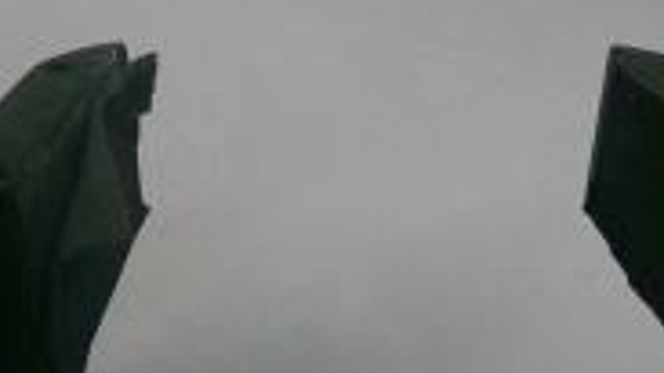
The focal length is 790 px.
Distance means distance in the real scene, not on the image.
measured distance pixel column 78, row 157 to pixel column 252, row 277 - 73 mm.
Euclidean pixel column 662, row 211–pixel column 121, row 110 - 69 mm.
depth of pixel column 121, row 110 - 102 mm.
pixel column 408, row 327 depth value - 154 mm.
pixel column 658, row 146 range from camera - 95 mm.
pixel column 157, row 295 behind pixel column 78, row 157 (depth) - 64 mm.
